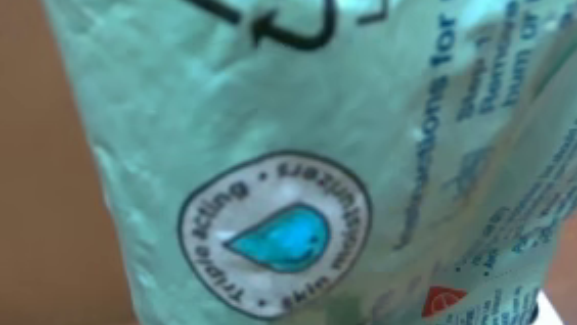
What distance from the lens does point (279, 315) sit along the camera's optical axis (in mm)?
66

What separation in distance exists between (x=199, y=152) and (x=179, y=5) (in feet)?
0.042

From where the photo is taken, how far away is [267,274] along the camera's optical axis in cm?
6.3

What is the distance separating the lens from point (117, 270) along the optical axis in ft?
1.952

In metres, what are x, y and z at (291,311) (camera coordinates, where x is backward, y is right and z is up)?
(-0.066, 0.000, -0.015)

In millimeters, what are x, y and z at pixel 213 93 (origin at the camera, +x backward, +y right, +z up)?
(-54, -6, 6)

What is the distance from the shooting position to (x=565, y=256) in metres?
0.579

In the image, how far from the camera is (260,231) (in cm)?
6.1

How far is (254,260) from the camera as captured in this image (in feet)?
0.205

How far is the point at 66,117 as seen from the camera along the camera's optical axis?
0.453m

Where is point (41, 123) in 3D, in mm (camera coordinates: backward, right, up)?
(-453, -171, 27)

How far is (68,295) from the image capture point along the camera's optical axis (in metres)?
0.619

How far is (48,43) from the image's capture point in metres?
0.404

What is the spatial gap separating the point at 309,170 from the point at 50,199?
0.492 metres
